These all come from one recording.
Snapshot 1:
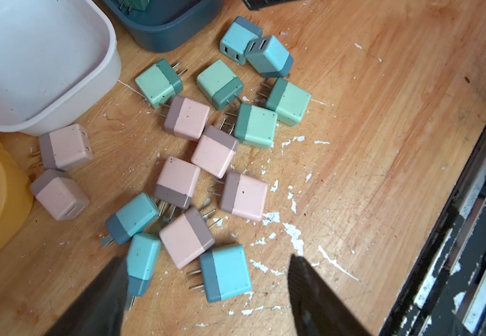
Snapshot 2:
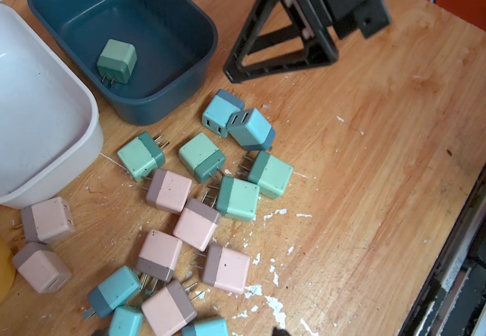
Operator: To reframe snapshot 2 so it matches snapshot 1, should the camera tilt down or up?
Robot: down
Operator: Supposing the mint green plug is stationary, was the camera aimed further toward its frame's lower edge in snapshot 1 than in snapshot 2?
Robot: yes
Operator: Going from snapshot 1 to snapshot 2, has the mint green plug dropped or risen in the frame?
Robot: dropped
